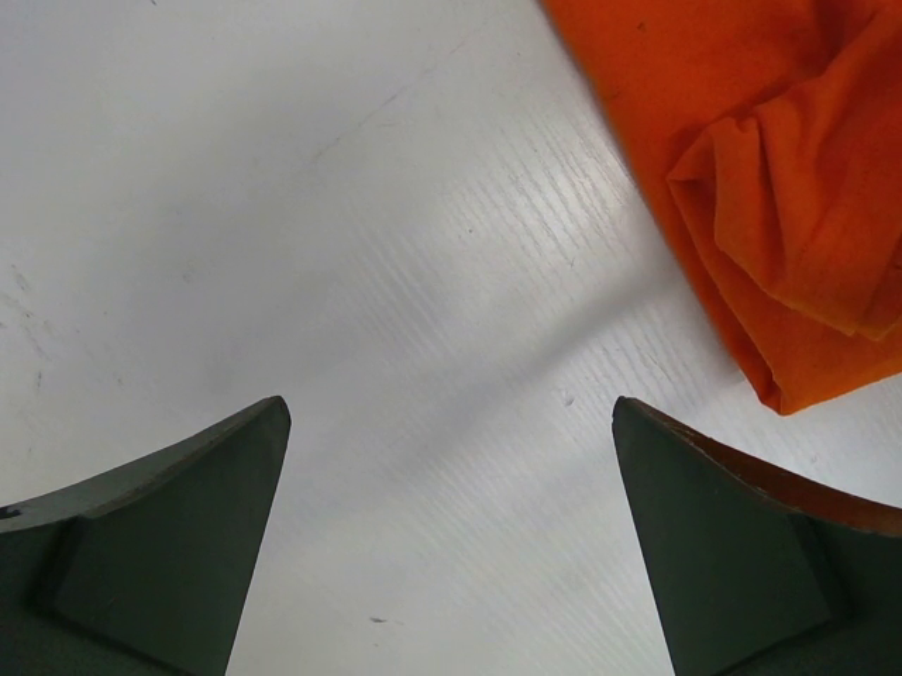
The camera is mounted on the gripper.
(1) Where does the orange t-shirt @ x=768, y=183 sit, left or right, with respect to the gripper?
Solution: Right
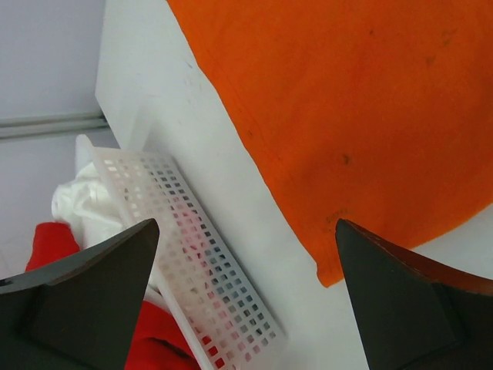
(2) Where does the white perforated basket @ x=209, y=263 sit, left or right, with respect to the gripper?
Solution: Left
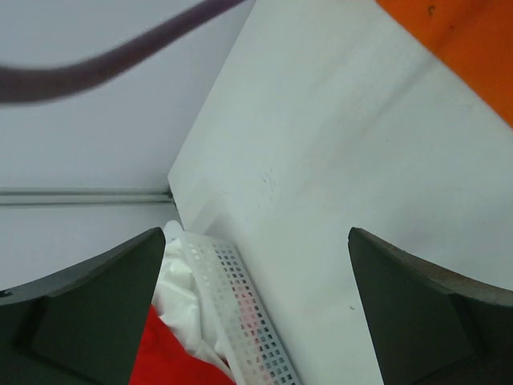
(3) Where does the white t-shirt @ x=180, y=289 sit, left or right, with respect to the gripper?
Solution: Left
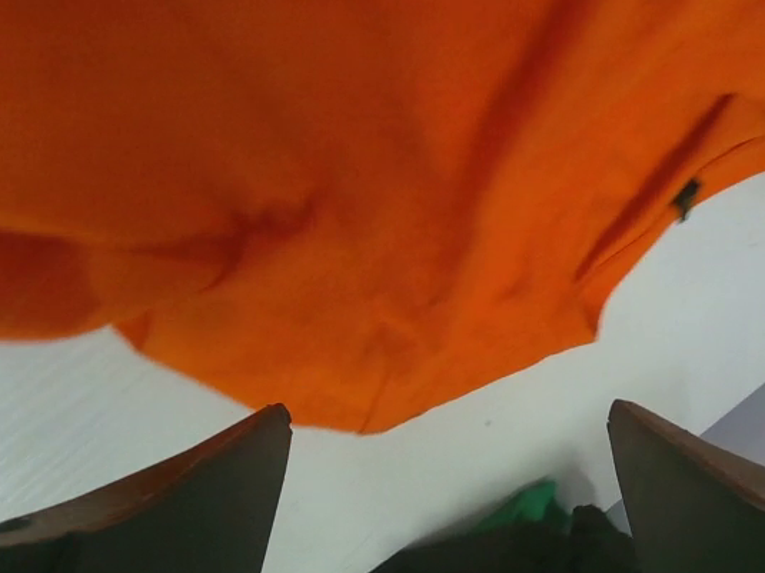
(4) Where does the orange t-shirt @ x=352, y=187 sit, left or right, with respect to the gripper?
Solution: Left
